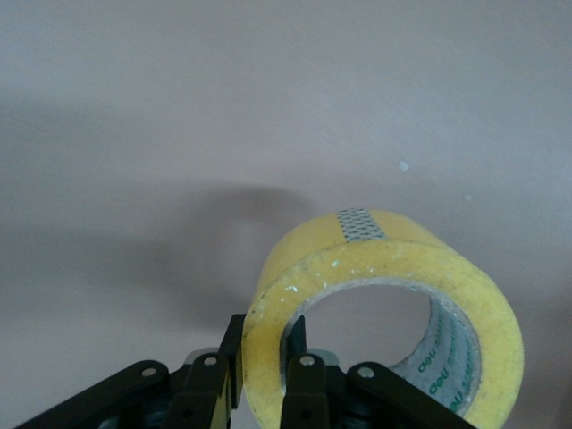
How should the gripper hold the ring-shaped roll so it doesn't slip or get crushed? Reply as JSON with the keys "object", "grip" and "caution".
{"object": "roll of tape", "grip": "pinch the wall of the ring with one finger inside the hole and one outside", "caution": "close firmly but gently so the core is not bent"}

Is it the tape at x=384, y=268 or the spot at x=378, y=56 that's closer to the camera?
The tape at x=384, y=268 is closer.

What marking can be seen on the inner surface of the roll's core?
Repeated green lettering

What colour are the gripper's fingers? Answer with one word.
Black

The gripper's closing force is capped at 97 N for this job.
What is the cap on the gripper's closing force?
97 N

